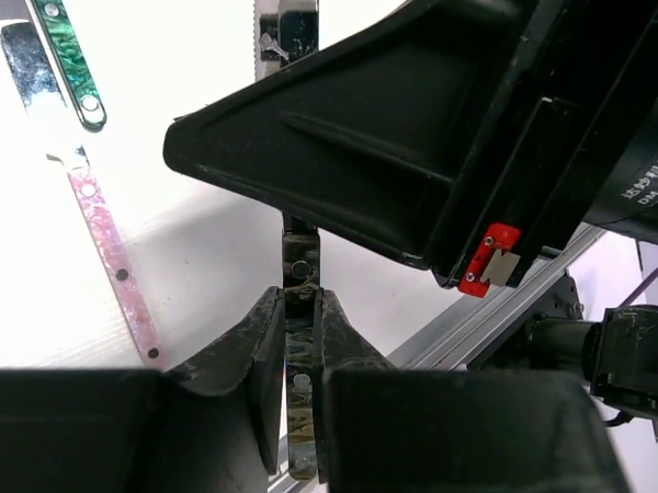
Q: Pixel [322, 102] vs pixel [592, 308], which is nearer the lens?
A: Going with pixel [322, 102].
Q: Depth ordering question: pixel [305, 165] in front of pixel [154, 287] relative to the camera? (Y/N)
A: Y
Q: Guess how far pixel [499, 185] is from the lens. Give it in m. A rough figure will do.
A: Maybe 0.10 meters.
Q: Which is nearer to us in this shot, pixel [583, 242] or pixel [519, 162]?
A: That would be pixel [519, 162].
